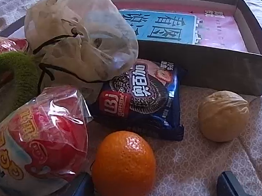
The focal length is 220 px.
object width the tan wrinkled walnut seen at (223, 116): 32 mm
sensor-to-glossy blue biscuit packet seen at (142, 96) distance: 135 mm
estimated depth of the tan wrinkled walnut seen at (223, 116): 127 mm
straight-line distance the glossy blue biscuit packet seen at (142, 96) to the tan wrinkled walnut seen at (223, 116): 50 mm
